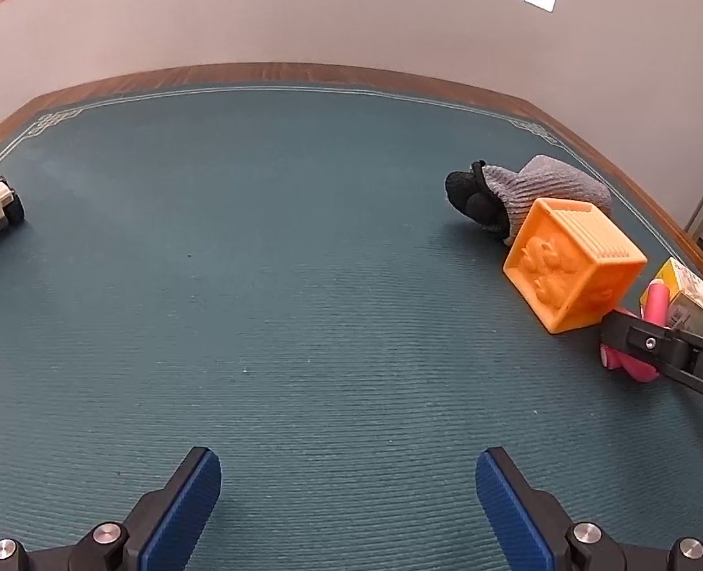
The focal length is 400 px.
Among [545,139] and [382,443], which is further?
[545,139]

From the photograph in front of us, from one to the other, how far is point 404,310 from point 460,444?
7.2cm

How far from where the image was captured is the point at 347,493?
4.75 inches

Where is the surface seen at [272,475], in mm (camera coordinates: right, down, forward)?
(-27, 64, 122)

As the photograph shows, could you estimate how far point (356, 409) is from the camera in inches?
5.76

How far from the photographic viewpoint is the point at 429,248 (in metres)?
0.233

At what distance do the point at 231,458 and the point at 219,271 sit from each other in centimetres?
9.9

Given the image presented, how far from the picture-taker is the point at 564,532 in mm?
65

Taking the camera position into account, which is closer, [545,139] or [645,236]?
[645,236]

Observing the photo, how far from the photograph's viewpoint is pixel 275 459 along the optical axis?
0.126m

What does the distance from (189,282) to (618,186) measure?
0.509 meters

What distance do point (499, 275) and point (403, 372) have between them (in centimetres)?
10.0

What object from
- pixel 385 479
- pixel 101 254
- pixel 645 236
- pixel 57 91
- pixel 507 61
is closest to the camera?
pixel 385 479

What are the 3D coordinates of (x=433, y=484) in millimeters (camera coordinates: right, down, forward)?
(30, 70, 127)

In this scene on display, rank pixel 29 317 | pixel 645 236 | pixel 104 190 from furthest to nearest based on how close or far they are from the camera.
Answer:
1. pixel 645 236
2. pixel 104 190
3. pixel 29 317

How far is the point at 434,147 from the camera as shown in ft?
1.193

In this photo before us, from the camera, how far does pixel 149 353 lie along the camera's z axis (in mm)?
151

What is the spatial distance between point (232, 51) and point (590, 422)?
714 mm

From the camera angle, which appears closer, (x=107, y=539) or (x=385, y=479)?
(x=107, y=539)

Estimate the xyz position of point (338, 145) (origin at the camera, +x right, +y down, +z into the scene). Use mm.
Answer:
(-11, -122, 330)

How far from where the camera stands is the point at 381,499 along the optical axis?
4.75 inches

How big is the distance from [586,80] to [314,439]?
96.4 centimetres

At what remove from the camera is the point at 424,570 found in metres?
0.103
